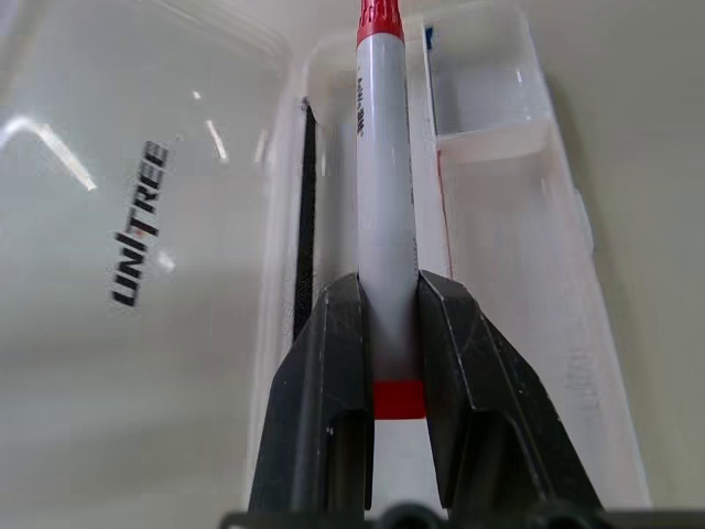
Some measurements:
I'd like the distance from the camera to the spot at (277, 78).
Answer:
Approximately 18.8 cm
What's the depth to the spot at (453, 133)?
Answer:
Approximately 15.7 cm
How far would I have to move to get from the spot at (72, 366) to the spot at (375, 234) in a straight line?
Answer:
Approximately 7.6 cm
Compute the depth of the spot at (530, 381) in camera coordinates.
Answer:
Approximately 6.4 cm
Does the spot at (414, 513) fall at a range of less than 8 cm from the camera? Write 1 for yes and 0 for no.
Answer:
1
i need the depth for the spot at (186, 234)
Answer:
Approximately 12.9 cm
